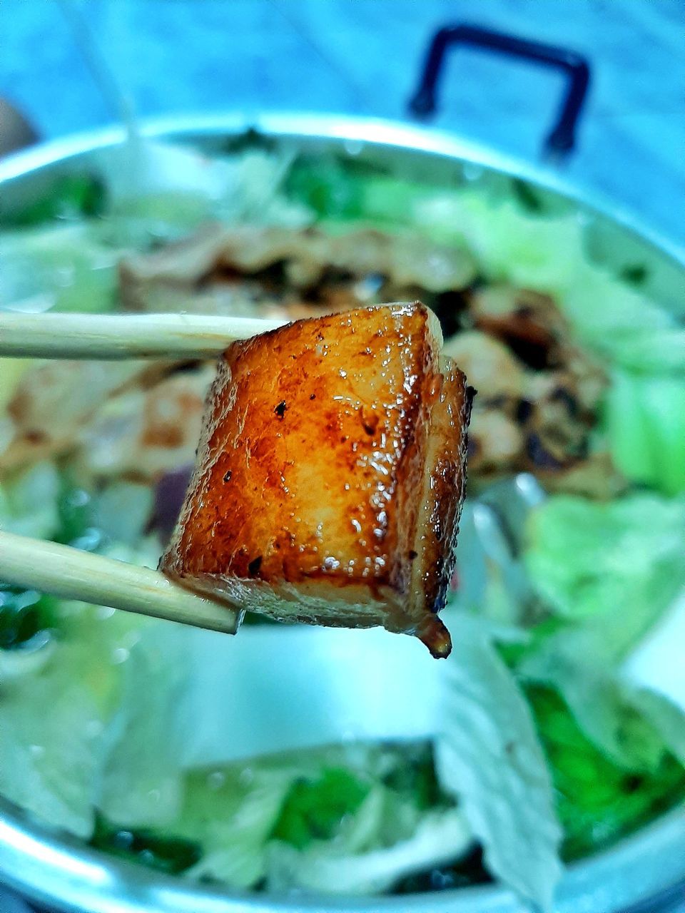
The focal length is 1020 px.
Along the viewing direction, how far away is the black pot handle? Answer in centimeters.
39.4

